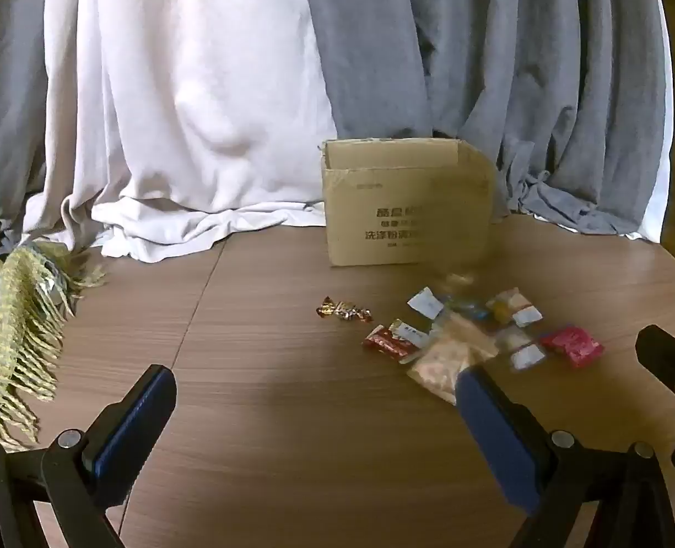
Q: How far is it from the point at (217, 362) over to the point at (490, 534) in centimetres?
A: 32 centimeters
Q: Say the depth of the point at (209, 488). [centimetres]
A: 23 centimeters
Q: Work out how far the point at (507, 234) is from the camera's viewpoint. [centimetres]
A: 55 centimeters
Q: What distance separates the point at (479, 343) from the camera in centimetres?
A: 31 centimeters
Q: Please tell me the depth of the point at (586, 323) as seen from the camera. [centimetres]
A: 35 centimeters
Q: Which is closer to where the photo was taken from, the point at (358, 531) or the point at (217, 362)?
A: the point at (358, 531)
